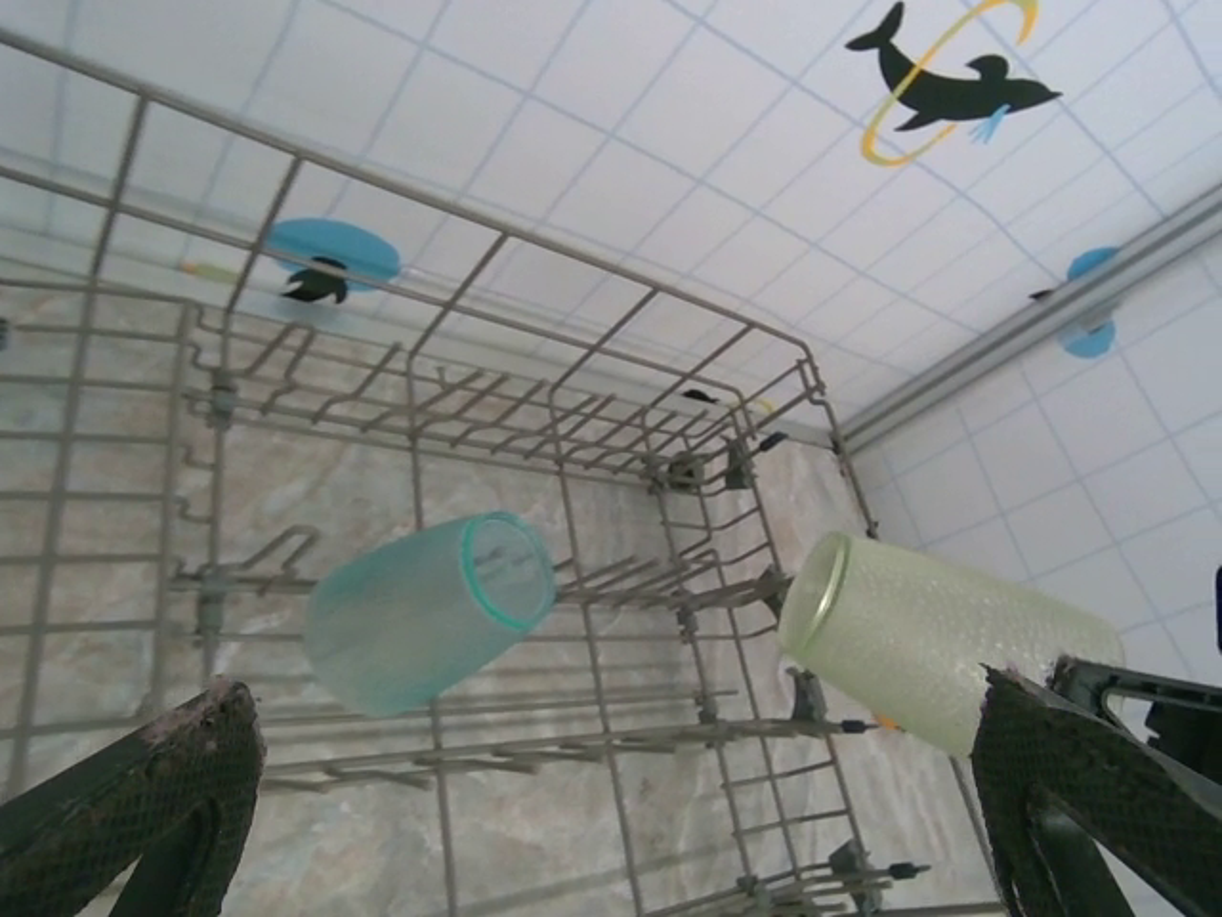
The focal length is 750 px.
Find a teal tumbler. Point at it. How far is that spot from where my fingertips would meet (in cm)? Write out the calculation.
Where the fingertips would meet: pixel (619, 719), depth: about 9.6 cm
Teal tumbler: pixel (413, 616), depth: about 30.9 cm
Forward = object depth - fingertip depth = 30.9 - 9.6 = 21.3 cm
Right of the fingertips: about -8.2 cm
Down from the fingertips: about 3.1 cm
Distance = sqrt(forward^2 + right^2 + down^2) = sqrt(21.3^2 + (-8.2)^2 + 3.1^2) = 23.0 cm
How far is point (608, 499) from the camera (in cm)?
58.9
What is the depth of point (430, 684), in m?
0.329
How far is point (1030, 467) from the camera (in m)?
0.758
